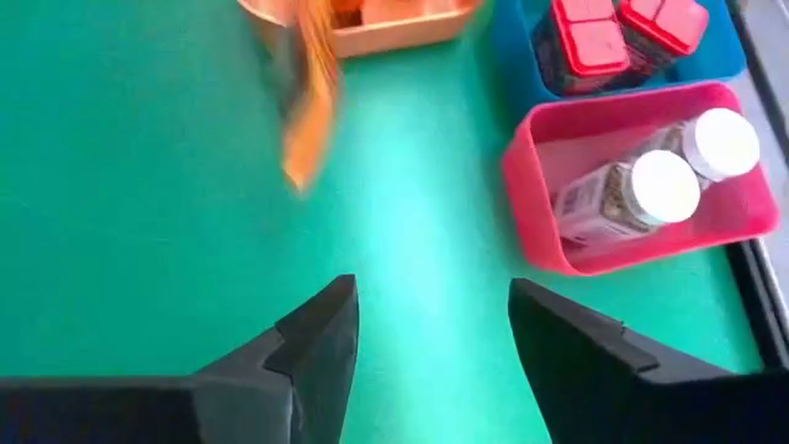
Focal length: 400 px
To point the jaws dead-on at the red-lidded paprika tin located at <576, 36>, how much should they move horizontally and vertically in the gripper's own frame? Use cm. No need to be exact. It's 12 centimeters to the right and 8 centimeters up in the gripper's frame.
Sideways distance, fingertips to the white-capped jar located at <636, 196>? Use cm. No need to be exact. Roughly 14 centimeters to the right.
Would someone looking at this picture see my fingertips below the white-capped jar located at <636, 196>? Yes.
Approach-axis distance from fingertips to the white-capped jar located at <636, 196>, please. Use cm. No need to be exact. That'd be 14 centimeters.
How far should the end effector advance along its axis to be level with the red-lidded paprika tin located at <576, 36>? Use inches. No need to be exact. Roughly 9 inches.
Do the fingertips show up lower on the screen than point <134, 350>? No.
